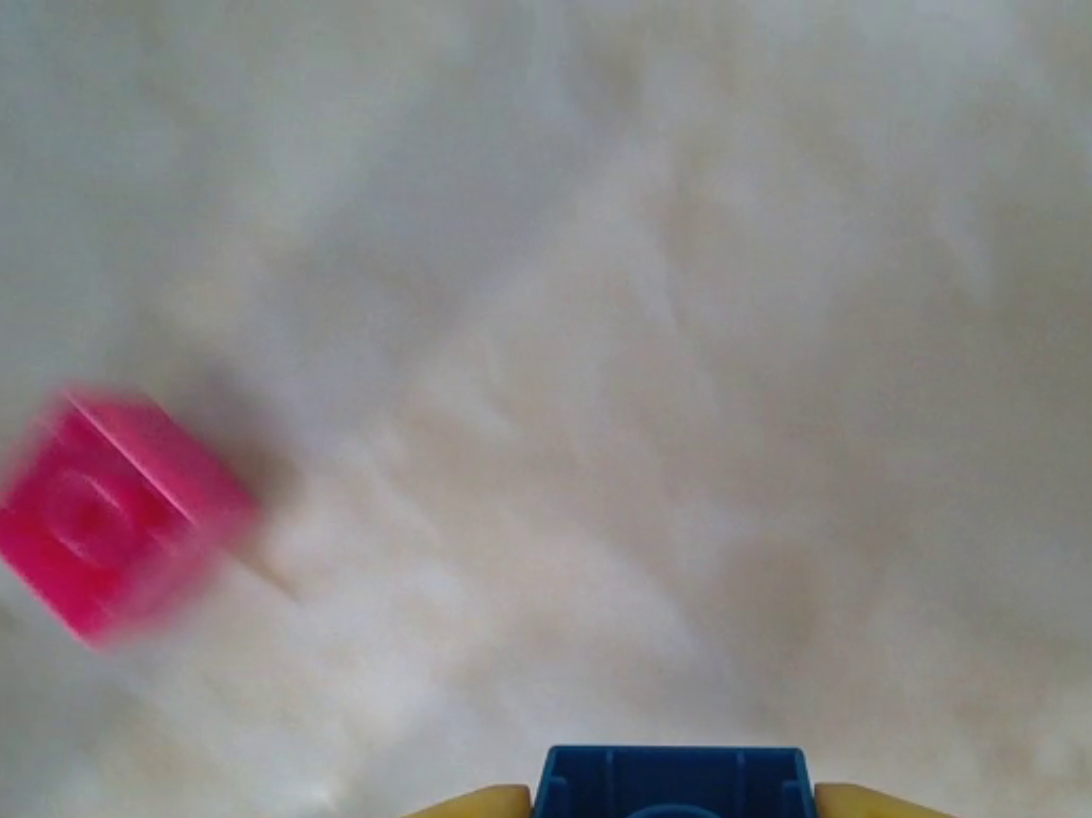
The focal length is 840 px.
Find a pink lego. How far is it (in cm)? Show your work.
Pixel: (119, 513)
Edge pixels: (40, 441), (190, 591)
Apparent size = sqrt((190 - 40)**2 + (591 - 441)**2) = 212 px
Real size ~ 3.5 cm
Distance = focal length * real size / apparent size = 840 * 3.5 / 212 = 13.9 cm
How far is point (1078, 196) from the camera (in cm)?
13.5
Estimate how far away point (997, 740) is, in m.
0.143
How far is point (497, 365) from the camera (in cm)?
15.1
